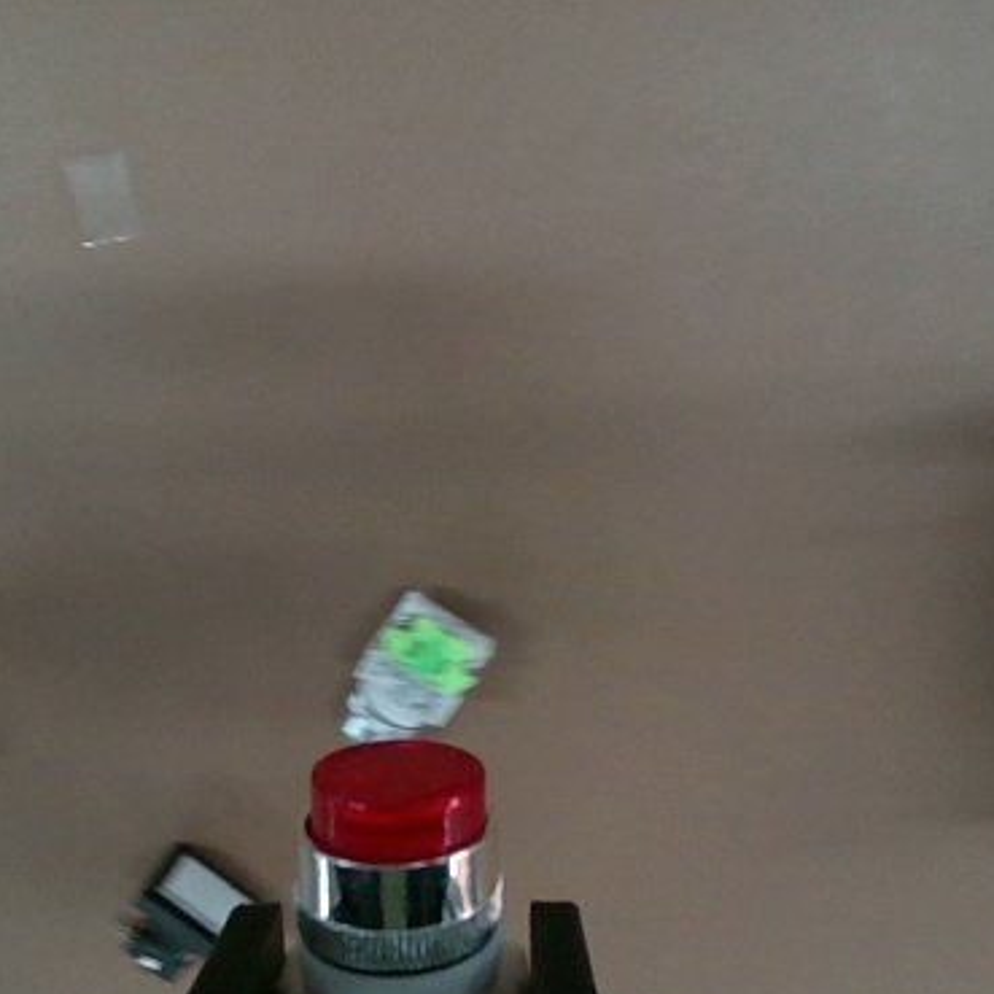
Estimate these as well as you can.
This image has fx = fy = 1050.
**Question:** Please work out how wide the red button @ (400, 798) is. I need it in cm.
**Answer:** 2.2 cm

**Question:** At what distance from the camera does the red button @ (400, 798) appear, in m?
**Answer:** 0.132 m

